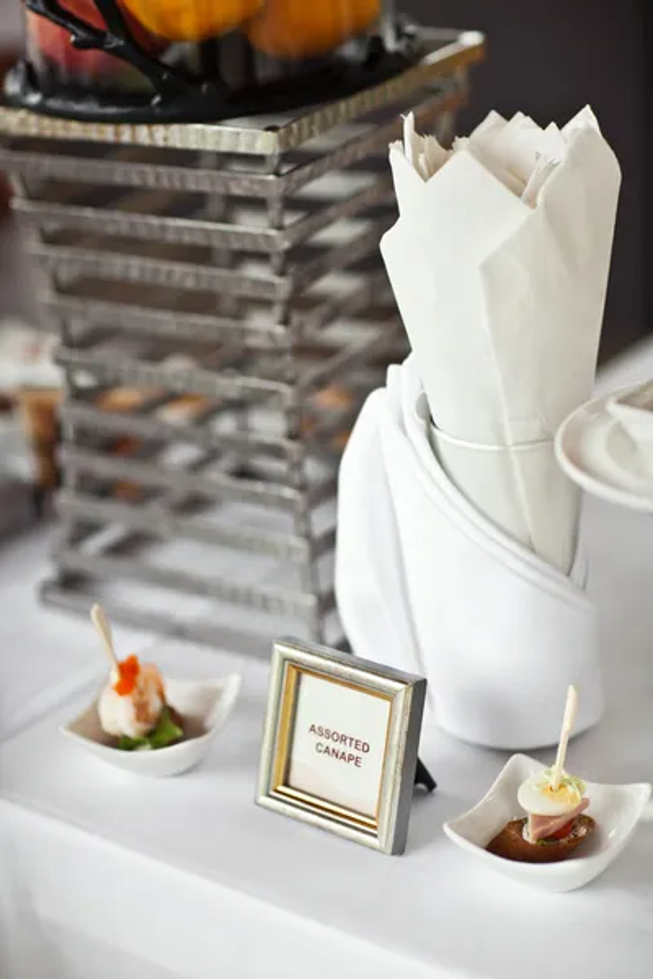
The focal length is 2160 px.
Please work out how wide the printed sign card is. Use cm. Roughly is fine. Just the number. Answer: 9
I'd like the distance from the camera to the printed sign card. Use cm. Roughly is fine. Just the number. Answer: 107
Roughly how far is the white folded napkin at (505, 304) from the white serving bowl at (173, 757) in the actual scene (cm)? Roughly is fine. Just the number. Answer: 30
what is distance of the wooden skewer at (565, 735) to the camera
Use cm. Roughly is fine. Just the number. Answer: 101
